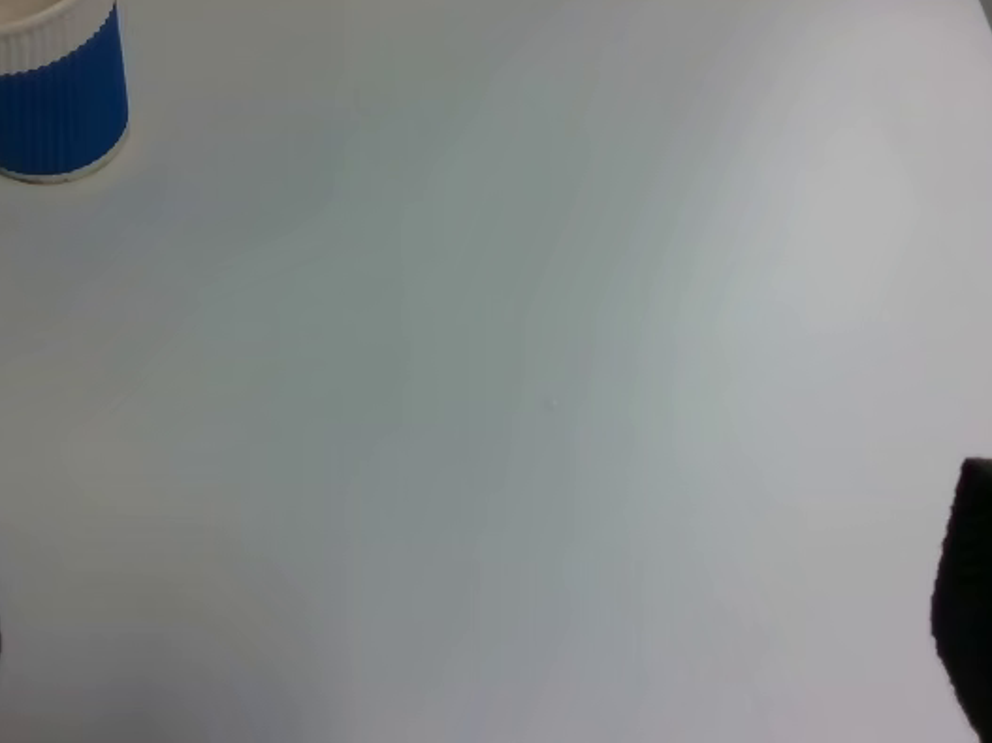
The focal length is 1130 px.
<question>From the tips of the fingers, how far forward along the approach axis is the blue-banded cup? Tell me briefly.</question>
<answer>27.1 cm from the fingertips.</answer>
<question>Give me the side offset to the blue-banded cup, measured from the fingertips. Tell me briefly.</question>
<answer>13.8 cm to the left, more or less.</answer>
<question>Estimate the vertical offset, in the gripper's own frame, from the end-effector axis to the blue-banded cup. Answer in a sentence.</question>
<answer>It's 1.4 cm up.</answer>
